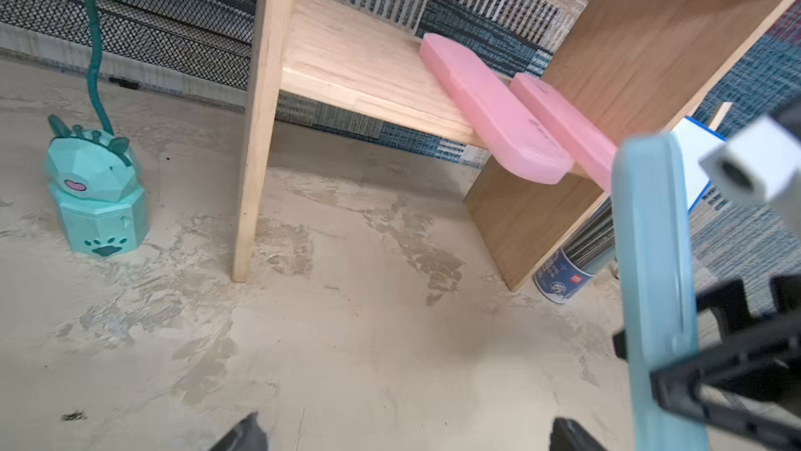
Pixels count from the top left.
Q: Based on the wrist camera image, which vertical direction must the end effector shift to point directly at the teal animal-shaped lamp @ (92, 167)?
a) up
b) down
a)
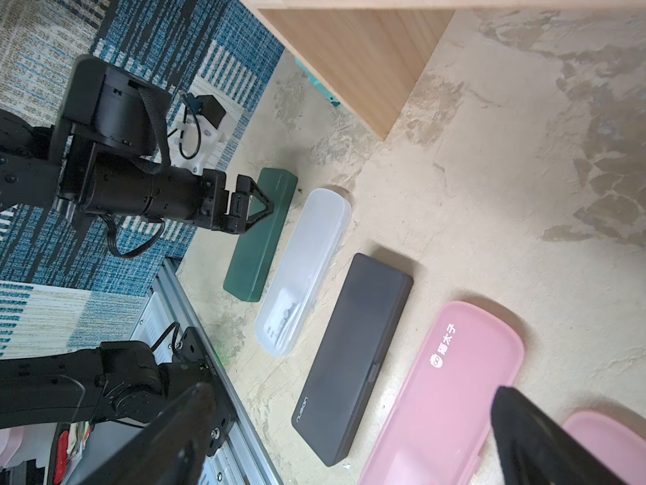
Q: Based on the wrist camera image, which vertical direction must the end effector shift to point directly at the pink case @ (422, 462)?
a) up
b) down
b)
